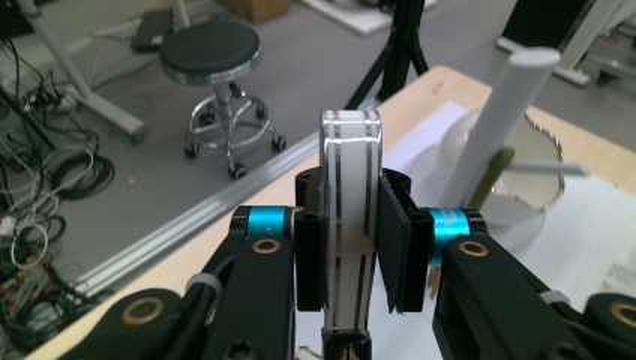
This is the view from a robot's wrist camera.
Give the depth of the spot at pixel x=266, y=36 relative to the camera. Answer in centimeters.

approx. 192.4 cm

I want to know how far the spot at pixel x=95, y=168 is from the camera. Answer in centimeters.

approx. 124.6 cm

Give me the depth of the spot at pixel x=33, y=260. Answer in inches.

approx. 39.2 in

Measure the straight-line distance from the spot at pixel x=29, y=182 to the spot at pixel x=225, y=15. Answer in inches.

approx. 58.0 in

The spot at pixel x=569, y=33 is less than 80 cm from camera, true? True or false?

false

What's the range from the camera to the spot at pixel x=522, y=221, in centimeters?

approx. 33.7 cm

